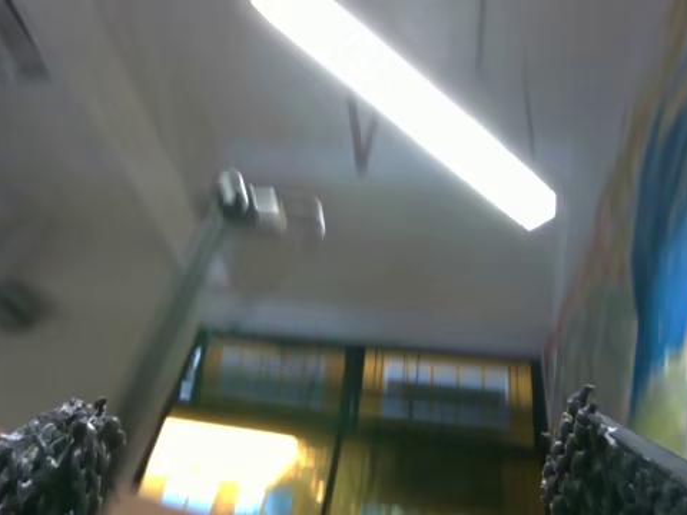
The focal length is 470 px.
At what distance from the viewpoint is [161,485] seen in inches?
123.95

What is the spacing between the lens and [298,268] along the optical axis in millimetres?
3112

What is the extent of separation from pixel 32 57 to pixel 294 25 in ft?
4.71

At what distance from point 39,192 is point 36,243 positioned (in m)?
0.61

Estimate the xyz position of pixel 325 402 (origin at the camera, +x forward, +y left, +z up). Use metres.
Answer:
(3.266, 0.127, -1.020)

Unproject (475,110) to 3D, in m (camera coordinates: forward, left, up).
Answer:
(2.135, -0.606, 0.673)

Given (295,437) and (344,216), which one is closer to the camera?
(344,216)

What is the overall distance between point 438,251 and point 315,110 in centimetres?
108.1

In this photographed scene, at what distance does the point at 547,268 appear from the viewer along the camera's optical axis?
8.716ft

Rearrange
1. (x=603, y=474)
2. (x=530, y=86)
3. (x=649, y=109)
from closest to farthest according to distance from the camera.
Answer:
(x=603, y=474), (x=649, y=109), (x=530, y=86)

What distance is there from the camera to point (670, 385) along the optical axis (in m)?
1.33

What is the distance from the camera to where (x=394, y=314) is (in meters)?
3.19

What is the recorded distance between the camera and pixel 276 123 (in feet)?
7.79

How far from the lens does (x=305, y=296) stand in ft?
10.77

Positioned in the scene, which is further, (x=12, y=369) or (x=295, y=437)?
(x=12, y=369)

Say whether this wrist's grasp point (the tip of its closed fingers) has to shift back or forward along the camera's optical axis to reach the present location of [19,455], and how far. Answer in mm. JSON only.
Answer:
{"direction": "back", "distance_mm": 26}

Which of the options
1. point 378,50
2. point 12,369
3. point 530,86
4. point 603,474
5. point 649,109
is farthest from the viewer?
point 12,369

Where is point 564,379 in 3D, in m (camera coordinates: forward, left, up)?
(2.505, -1.184, -0.655)

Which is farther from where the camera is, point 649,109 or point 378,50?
point 649,109

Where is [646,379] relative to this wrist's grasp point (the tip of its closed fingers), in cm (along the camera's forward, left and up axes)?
(139.0, -96.3, -35.4)

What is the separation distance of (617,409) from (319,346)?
215.0 centimetres

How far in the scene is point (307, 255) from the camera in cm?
301.1

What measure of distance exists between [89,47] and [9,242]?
7.097 ft

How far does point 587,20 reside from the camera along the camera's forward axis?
1.78m

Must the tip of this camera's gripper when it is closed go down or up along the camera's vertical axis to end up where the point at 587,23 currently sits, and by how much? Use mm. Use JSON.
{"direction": "up", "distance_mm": 932}

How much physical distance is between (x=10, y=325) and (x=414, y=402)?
3331mm

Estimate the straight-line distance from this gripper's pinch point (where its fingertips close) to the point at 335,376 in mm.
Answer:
3355
